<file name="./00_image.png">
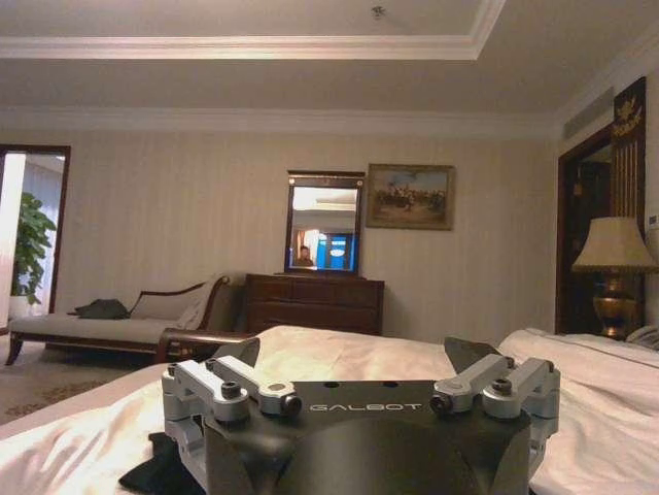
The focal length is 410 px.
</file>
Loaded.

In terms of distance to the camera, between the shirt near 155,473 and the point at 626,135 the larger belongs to the point at 626,135.
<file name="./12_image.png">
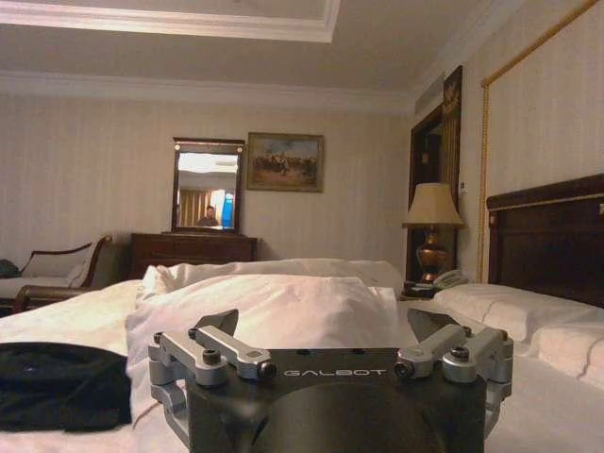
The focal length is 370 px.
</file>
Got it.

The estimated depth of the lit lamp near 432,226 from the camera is 8.1 feet.
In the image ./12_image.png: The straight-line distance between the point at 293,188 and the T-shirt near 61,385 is 10.6 feet.
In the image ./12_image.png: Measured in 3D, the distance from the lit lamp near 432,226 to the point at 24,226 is 12.3 feet.
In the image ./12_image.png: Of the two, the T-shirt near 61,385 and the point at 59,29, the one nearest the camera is the T-shirt near 61,385.
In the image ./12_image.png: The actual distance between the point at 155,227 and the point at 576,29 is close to 11.3 feet.
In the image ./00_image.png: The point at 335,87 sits 10.6 feet from the camera.
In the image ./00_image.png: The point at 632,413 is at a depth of 2.9 feet.
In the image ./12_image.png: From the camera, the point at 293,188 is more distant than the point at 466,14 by 4.1 feet.
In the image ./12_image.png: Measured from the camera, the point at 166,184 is 12.0 feet away.
